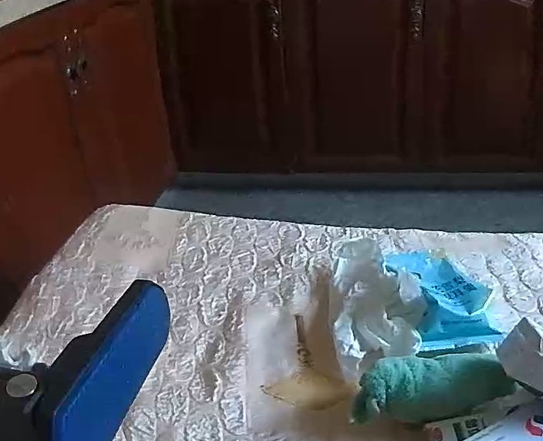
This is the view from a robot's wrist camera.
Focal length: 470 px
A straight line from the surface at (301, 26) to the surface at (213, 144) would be 0.48 m long.
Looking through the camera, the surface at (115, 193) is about 1.19 m away.
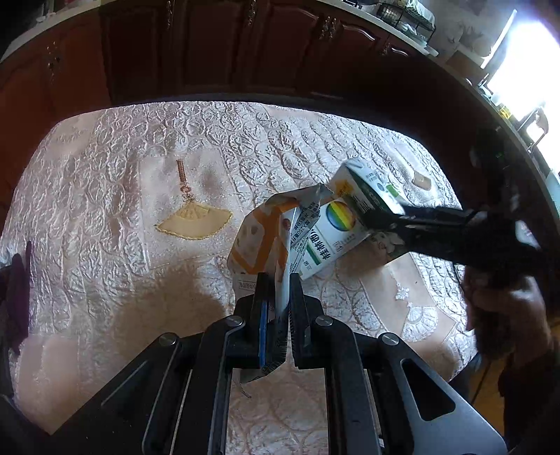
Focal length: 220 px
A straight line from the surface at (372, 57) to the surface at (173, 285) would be 1.53 m long.
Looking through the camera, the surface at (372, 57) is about 0.94 m away.
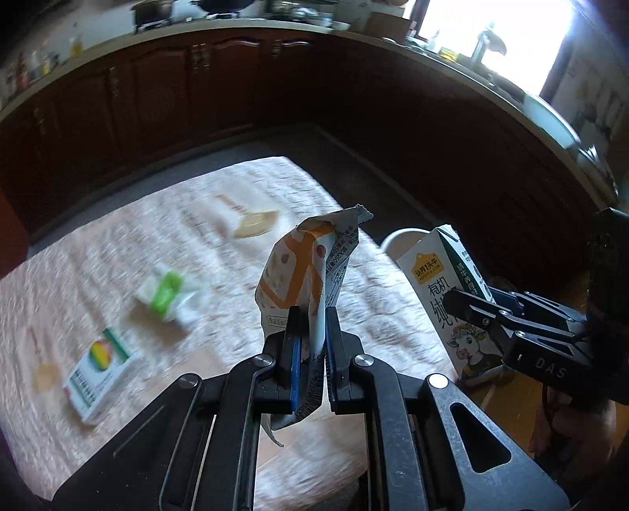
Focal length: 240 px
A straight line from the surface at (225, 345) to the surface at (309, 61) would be 1.57 m long.
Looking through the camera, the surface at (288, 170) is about 0.40 m away.
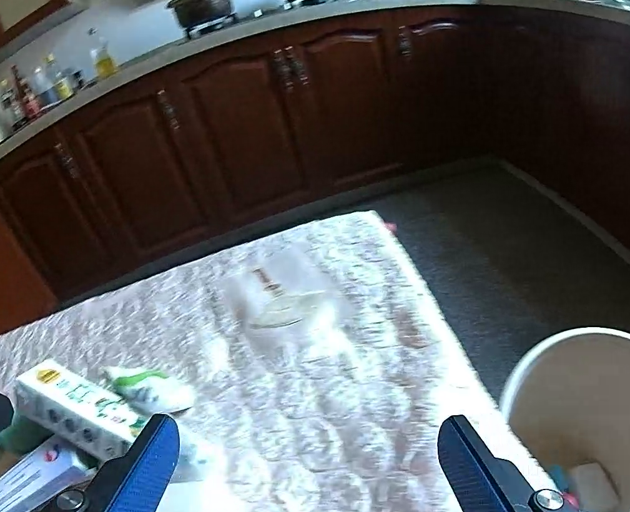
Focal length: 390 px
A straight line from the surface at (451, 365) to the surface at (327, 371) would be 0.10 m long.
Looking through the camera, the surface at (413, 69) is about 1.29 m away.
